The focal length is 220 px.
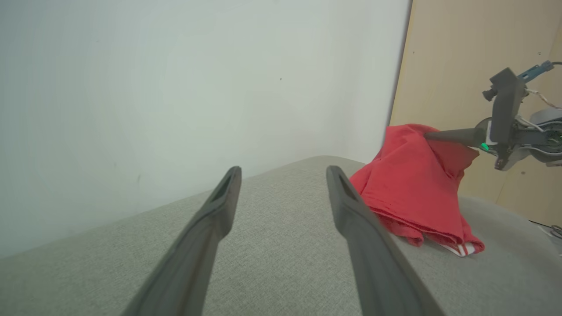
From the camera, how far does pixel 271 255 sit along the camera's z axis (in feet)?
0.710

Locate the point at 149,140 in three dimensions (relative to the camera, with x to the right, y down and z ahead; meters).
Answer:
(-0.255, -0.053, 0.408)

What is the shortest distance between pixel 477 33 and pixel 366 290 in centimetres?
105.1

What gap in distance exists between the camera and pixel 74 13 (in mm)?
288

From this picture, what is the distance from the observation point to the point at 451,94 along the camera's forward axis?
806 millimetres

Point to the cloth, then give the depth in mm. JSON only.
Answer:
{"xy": [412, 184], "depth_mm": 285}

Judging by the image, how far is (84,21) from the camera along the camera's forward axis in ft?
0.979

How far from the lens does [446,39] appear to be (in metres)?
0.767

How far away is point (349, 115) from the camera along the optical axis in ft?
2.891

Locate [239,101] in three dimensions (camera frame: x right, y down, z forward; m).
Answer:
(-0.101, -0.166, 0.528)

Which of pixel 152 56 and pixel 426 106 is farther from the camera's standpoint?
pixel 426 106

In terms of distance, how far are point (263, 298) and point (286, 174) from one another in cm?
27.9

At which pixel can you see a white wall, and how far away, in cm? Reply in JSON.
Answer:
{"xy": [176, 88], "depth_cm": 41.7}

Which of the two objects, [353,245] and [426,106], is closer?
[353,245]

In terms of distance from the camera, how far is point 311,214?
0.951 feet

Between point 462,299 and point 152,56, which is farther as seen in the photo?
point 152,56

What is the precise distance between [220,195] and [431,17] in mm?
1090

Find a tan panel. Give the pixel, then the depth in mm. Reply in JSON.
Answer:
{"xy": [465, 56], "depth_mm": 742}

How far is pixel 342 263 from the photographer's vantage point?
0.697 feet

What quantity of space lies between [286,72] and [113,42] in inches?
16.06
